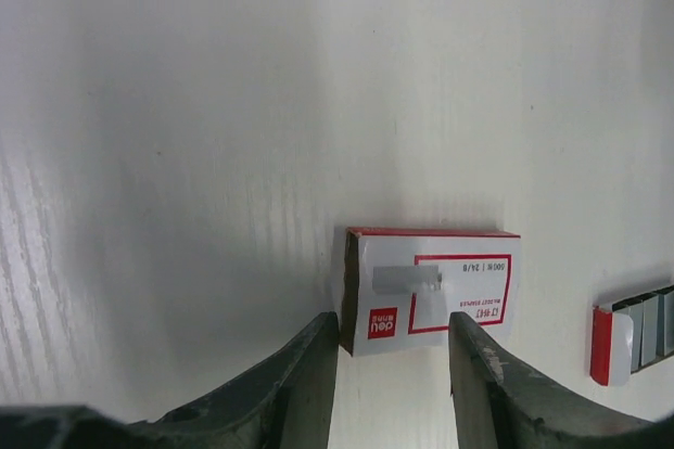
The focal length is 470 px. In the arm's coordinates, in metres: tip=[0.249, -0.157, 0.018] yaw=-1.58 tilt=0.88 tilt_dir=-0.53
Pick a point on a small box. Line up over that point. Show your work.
Small box: pixel (415, 276)
Going straight down, the gripper lands at: (388, 318)
Error right in the image: about 0.010 m
Error up in the image: about 0.013 m
Image right, in the arm's axes = (cos(yaw), sin(yaw)) = (cos(-1.58), sin(-1.58)) = (-0.009, -1.000)
Image up, in the arm's axes = (-sin(yaw), cos(yaw)) = (1.000, -0.009)
Move = error right * image right + error up * image up = 0.010 * (-0.009, -1.000) + 0.013 * (1.000, -0.009) = (0.013, -0.010) m
Target = tip + move = (0.249, -0.157) + (0.013, -0.010) = (0.262, -0.167) m
Length of the move = sqrt(0.013^2 + (-0.010)^2) = 0.016 m
Lined up before moving (within 0.02 m)? 0.016 < 0.02, so yes
